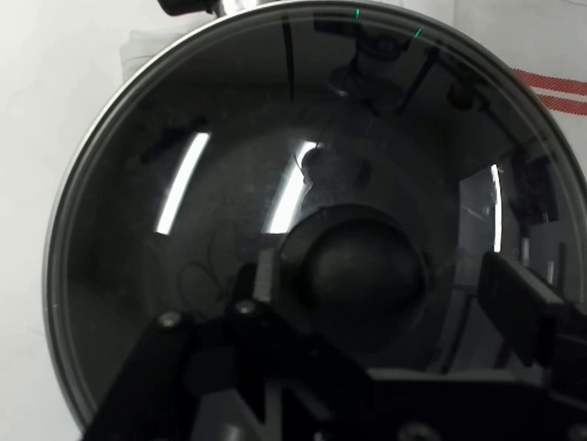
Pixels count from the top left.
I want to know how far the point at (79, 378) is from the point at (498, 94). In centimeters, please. 24.0 cm.
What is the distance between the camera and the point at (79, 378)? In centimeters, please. 20.2 cm.
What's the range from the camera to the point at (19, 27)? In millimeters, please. 311 mm.
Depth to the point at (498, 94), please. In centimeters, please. 22.3 cm.
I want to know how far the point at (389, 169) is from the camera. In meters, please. 0.301 m.
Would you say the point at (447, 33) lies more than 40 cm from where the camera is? No.
